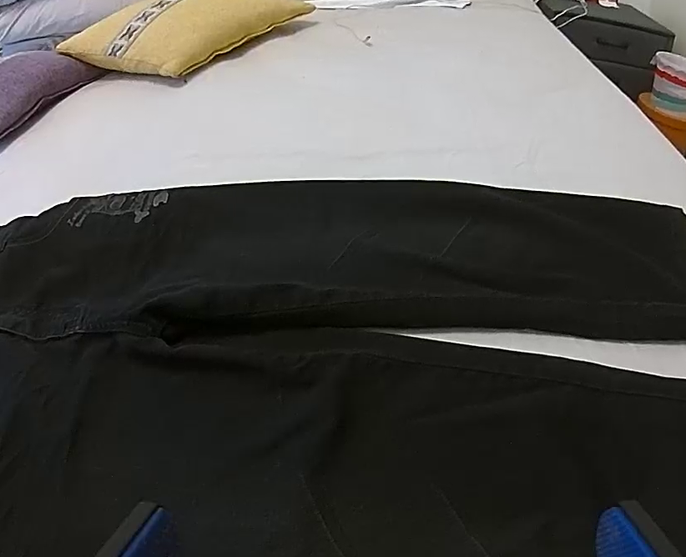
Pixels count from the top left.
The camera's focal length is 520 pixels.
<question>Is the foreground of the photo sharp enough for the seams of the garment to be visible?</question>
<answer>Yes, the seams of the garment can be made out.</answer>
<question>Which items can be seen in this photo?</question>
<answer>The photo shows black trousers, a yellow cushion, a purple cushion, a bed with a white sheet, a dark nightstand with drawers, a striped container, and two blue-tipped gripper fingers.</answer>
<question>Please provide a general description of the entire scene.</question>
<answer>A pair of black trousers is laid out across a bed covered with a white sheet. Yellow and purple cushions rest at the upper left, while a dark piece of furniture with drawers stands at the upper right. The blue tips of a gripper are visible along the bottom edge.</answer>
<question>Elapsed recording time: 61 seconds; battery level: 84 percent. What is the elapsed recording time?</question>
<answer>The elapsed recording time is 61 seconds.</answer>
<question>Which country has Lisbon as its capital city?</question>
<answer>Portugal</answer>
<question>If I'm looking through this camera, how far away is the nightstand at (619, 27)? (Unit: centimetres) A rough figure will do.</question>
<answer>Somewhere near 163 cm.</answer>
